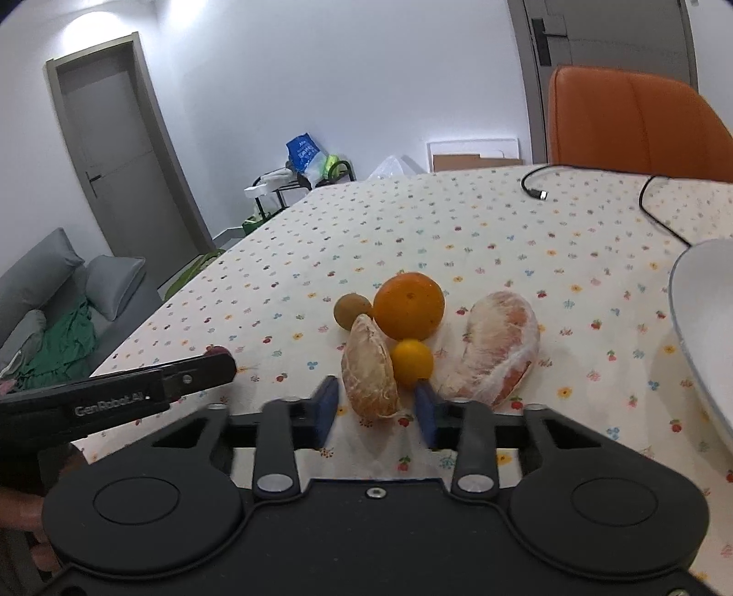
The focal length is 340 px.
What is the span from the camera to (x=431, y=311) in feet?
0.640

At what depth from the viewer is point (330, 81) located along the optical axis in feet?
5.122

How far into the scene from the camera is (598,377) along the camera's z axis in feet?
0.490

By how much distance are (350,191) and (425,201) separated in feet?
0.506

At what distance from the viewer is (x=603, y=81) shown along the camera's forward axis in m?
0.402

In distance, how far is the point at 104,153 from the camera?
1.695m

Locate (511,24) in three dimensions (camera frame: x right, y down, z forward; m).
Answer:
(0.596, -1.226, 1.037)

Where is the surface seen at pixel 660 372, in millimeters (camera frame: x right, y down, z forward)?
(156, 38, 136)

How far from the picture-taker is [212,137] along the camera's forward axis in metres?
2.099

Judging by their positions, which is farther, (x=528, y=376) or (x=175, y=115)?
(x=175, y=115)

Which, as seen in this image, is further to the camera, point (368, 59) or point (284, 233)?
point (368, 59)

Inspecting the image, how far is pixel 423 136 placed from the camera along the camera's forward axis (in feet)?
5.201

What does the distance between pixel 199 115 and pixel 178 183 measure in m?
0.557

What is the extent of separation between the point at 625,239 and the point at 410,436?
0.251 meters

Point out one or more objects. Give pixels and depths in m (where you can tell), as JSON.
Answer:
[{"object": "black cable", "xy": [535, 194]}, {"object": "peeled pomelo segment", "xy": [370, 372], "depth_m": 0.163}, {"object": "white plate", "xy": [701, 330]}, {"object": "orange chair", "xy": [632, 119], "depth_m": 0.412}, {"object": "small yellow citrus", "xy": [411, 361], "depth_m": 0.173}, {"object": "brownish-green round fruit", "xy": [352, 310]}]

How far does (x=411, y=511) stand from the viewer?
0.050m

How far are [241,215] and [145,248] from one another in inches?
32.10

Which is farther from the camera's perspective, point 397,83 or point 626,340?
point 397,83
